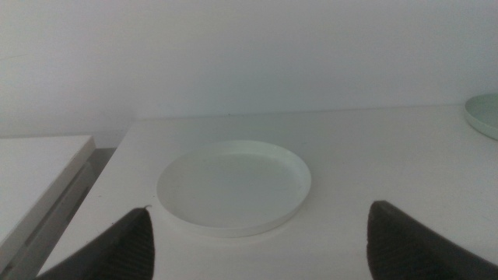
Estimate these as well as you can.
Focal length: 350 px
From the fingertips, how far forward (along the gripper axis) is the white bowl at <234, 186> (mm)? Tell me briefly.
It's 284mm.
Where's the white bowl at <234, 186> relative to the claw, left or right? Tell me briefly.
Pretty sure it's left.
